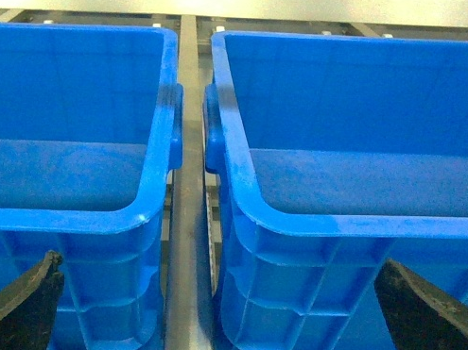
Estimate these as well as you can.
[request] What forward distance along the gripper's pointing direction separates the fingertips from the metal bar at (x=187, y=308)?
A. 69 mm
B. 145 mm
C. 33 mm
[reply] B
